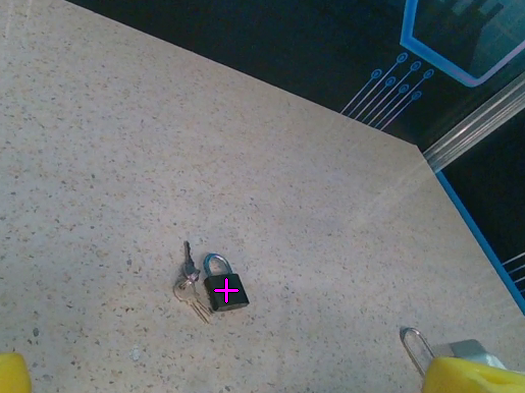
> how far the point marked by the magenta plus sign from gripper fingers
9.0 inches.
